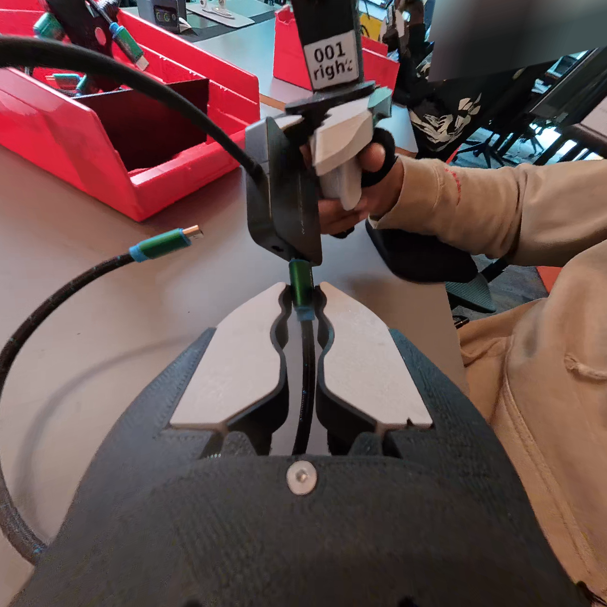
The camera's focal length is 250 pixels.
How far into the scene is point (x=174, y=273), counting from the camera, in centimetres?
24.0
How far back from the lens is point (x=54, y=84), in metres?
0.339
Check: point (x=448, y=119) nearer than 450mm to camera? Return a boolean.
False
